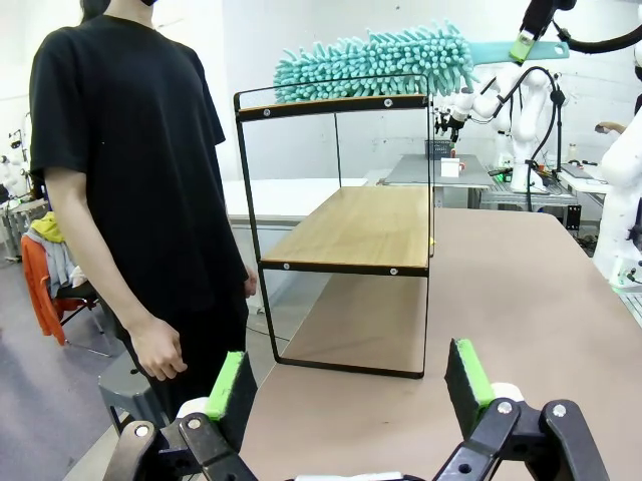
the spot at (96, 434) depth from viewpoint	1.221 meters
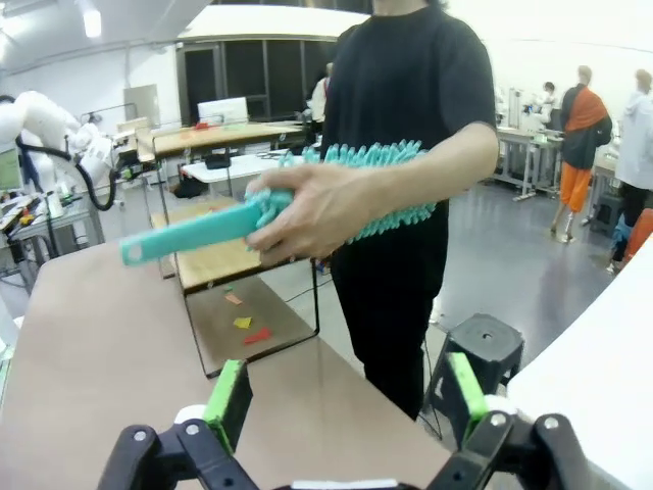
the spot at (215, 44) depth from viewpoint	4.348 meters
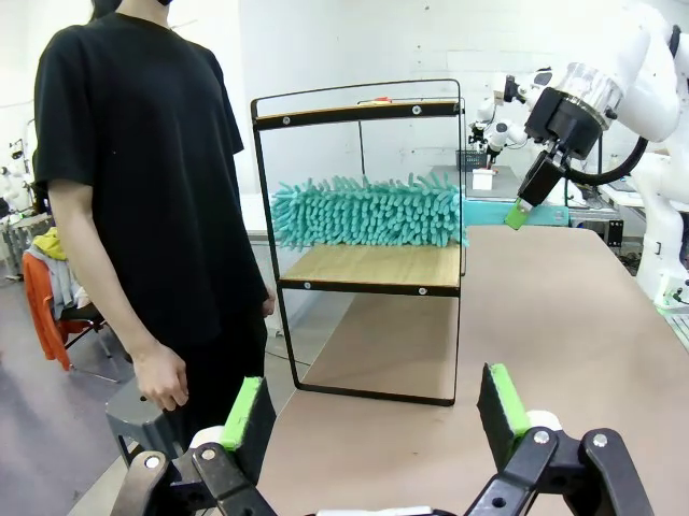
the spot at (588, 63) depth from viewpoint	0.366 meters
